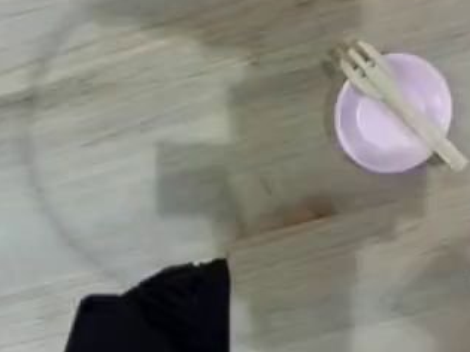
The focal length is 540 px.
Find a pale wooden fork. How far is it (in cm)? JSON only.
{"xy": [363, 64], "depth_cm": 35.3}
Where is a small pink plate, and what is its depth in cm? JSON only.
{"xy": [382, 145], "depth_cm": 37.9}
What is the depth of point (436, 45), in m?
0.367
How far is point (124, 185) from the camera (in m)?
0.386
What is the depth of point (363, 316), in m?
0.417
